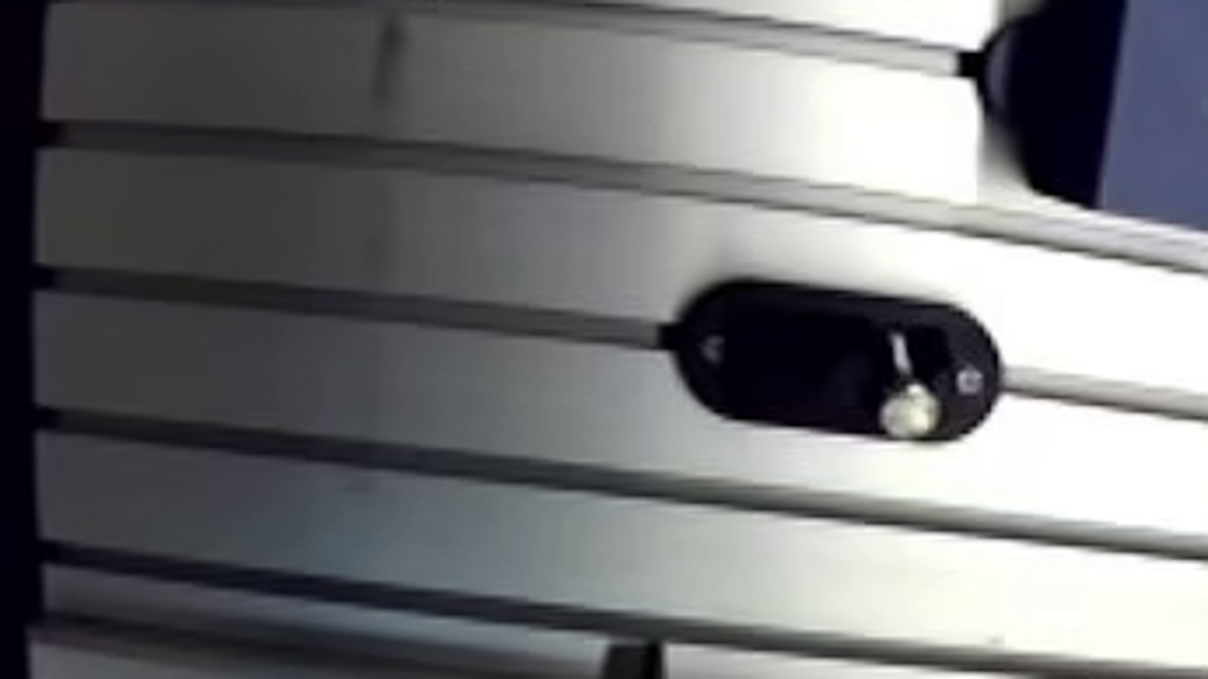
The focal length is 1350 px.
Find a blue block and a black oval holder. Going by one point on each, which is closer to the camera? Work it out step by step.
Blue block: at (1178, 92), depth ≈ 34.3 cm
Black oval holder: at (807, 351), depth ≈ 41.8 cm
Depths: 34.3 < 41.8
Answer: blue block
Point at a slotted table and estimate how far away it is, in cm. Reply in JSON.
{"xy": [442, 526], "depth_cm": 44.4}
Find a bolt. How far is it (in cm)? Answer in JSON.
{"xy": [919, 404], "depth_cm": 39.1}
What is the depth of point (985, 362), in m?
0.43
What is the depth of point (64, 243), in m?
0.41
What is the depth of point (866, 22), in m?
0.40
